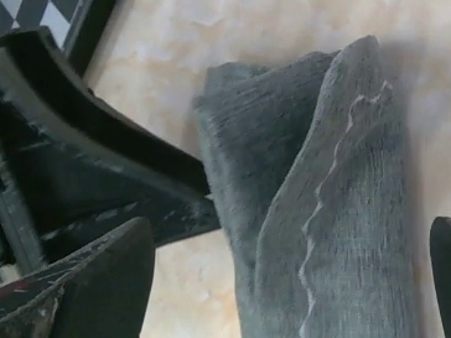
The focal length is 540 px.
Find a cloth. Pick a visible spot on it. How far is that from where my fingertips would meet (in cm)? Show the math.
Where the fingertips would meet: at (292, 230), depth ≈ 14.9 cm
Cloth: at (300, 124), depth ≈ 22.1 cm
Ahead = object depth - fingertip depth = 22.1 - 14.9 = 7.2 cm
Right of the fingertips ≈ 0.1 cm
Down from the fingertips ≈ -3.3 cm
Total distance = √(ahead² + right² + down²) = √(7.2² + 0.1² + (-3.3)²) = 7.9 cm
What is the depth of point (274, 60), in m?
0.276
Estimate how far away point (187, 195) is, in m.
0.243
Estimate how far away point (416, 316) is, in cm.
22.4
